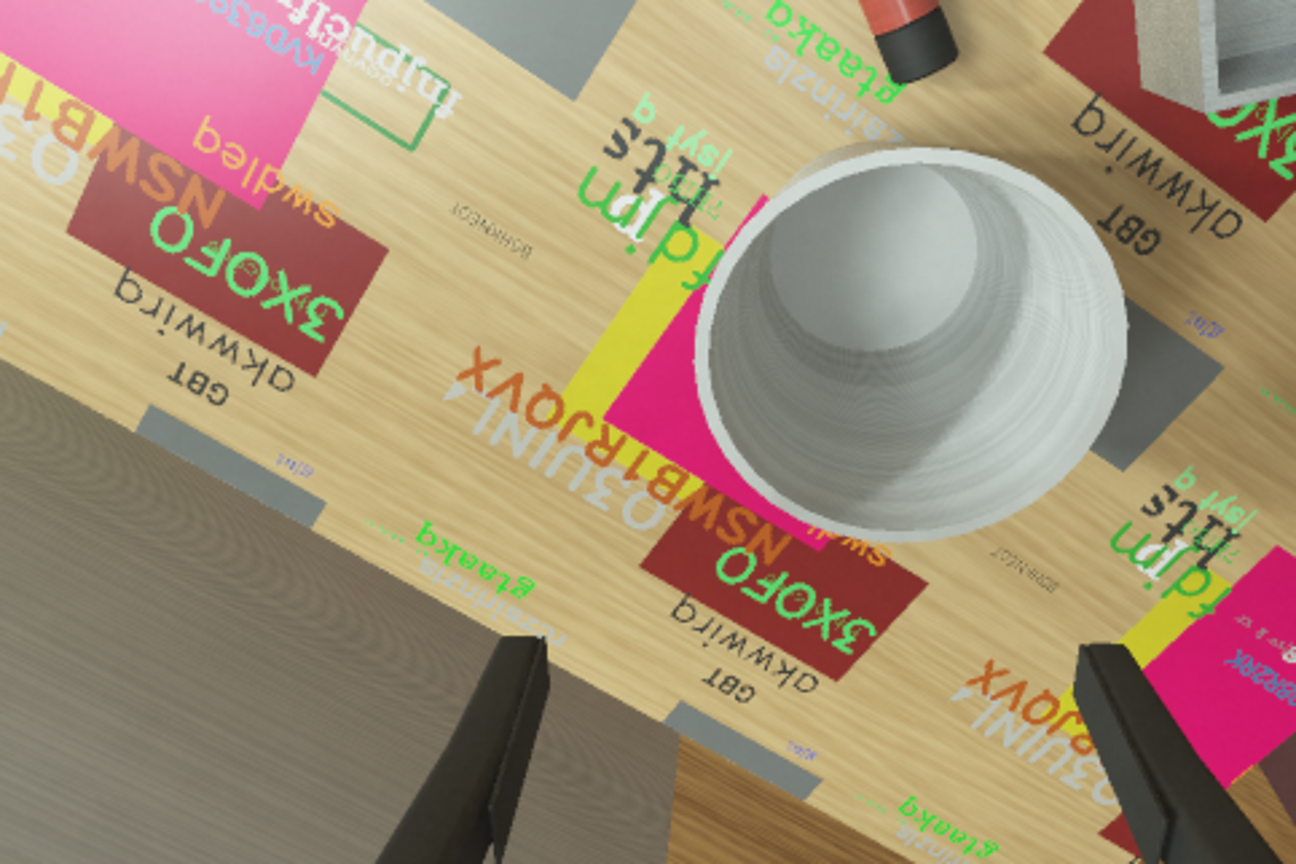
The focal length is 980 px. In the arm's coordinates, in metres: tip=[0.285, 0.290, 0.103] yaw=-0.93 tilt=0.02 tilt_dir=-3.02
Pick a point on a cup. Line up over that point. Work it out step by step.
Cup: pixel (910, 342)
Where the gripper would land: (793, 406)
Gap right in the picture ≈ 0.035 m
Gap up in the picture ≈ 0.001 m
Picture right, in the arm's axes = (cos(yaw), sin(yaw)) = (cos(-0.93), sin(-0.93)) = (0.598, -0.802)
Picture up, in the arm's axes = (-sin(yaw), cos(yaw)) = (0.802, 0.598)
Move = gap right × picture right + gap up × picture up = 0.035 × (0.598, -0.802) + 0.001 × (0.802, 0.598) = (0.022, -0.027) m
Target = tip + move = (0.285, 0.290) + (0.022, -0.027) = (0.307, 0.263) m
Distance to move = √(0.022² + (-0.027)²) = 0.035 m
Lined up before the move (within 0.02 m)? 0.035 ≥ 0.02, so no
